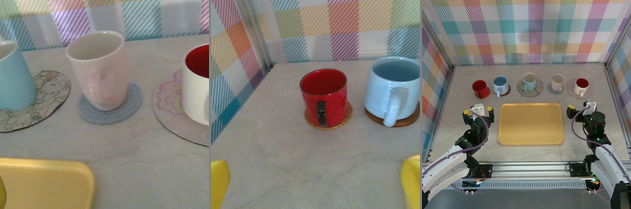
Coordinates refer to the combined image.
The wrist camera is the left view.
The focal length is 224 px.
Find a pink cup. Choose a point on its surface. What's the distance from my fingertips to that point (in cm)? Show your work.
Where the fingertips would meet: at (115, 186), depth ≈ 9.3 cm
Pink cup: at (99, 69), depth ≈ 28.0 cm
Forward = object depth - fingertip depth = 28.0 - 9.3 = 18.7 cm
Right of the fingertips ≈ -1.6 cm
Down from the fingertips ≈ -7.6 cm
Distance = sqrt(forward^2 + right^2 + down^2) = sqrt(18.7^2 + (-1.6)^2 + (-7.6)^2) = 20.2 cm
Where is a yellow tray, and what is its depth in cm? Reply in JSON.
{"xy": [49, 195], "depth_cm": 26.5}
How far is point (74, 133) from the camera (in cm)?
33.8
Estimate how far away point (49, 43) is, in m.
0.612
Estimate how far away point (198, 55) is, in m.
0.301
